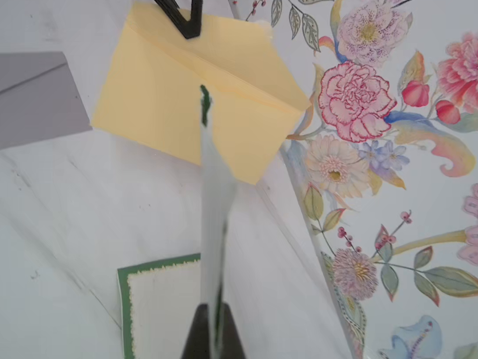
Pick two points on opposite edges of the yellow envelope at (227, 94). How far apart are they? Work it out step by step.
Physical size ≈ 18.4 cm
Edges: (114, 53), (298, 120)
Apparent size = √((298 - 114)² + (120 - 53)²) = 196 px
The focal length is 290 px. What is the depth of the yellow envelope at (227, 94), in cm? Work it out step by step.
Distance = focal length × physical size / apparent size = 290 × 18.4 / 196 = 27.2 cm
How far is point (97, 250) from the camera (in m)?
0.334
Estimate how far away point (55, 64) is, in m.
0.387
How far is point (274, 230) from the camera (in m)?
0.527
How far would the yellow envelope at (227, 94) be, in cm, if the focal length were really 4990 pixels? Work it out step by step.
Distance = focal length × physical size / apparent size = 4990 × 18.4 / 196 = 468.4 cm
